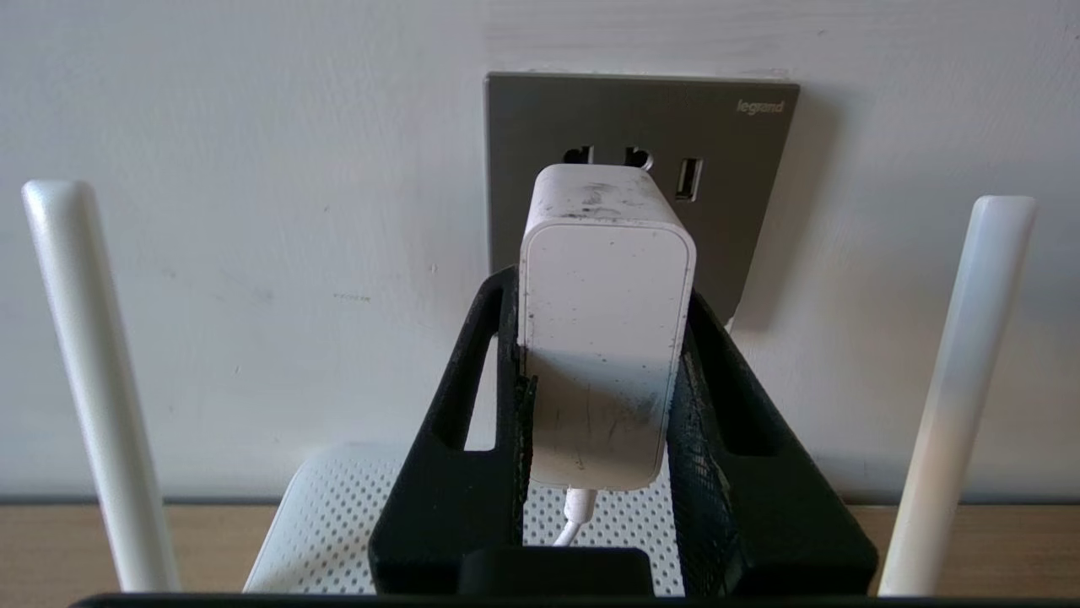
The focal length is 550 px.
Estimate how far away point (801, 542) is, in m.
0.067
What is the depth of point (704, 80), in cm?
15.7
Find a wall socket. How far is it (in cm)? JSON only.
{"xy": [695, 129], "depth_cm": 16.4}
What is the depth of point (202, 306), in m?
0.204
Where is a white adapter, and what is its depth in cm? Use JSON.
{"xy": [609, 254], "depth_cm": 9.2}
